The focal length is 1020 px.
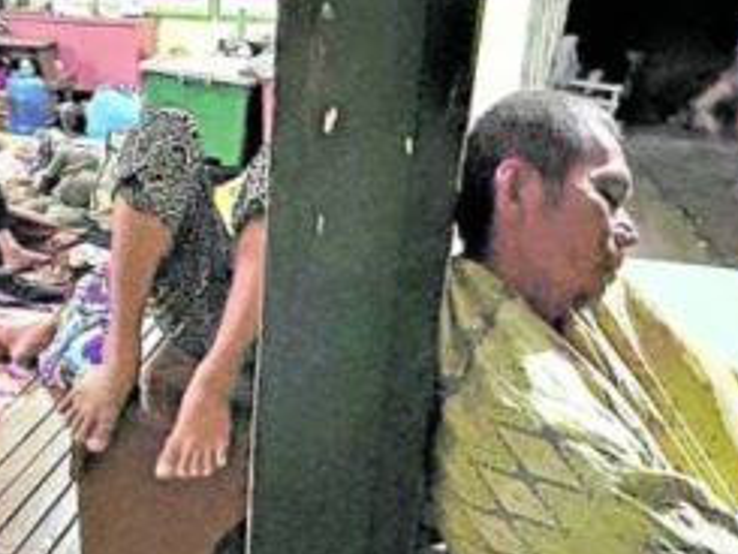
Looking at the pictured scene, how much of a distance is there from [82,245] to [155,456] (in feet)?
9.90

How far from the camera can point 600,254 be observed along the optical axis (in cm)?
140

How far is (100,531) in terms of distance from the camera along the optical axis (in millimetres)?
1738

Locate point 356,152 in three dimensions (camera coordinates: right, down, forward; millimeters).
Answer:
(-19, -134, 1162)

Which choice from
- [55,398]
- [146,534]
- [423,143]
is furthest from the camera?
[55,398]

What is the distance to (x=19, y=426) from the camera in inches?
91.6

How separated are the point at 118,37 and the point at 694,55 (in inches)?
215

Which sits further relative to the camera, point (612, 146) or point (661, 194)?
point (661, 194)

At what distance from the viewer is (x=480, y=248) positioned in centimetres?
142

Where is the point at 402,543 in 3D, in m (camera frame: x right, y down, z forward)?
(0.04, 0.34, 1.31)

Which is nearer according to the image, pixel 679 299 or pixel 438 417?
pixel 438 417

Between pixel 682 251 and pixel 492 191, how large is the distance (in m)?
4.47

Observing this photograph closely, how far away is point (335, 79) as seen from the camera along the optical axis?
1.15 m

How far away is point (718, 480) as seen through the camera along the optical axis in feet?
5.10

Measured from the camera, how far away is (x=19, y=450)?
86.0 inches

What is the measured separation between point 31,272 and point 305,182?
322 cm

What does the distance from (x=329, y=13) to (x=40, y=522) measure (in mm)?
1197

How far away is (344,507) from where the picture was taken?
128 centimetres

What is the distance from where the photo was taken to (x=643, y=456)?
4.01 ft

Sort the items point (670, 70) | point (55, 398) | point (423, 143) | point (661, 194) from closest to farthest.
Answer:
point (423, 143), point (55, 398), point (661, 194), point (670, 70)

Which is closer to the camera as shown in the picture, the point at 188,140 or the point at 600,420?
the point at 600,420

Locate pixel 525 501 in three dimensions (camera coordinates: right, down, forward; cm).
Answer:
(17, 25, 118)

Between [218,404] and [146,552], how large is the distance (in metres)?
0.34
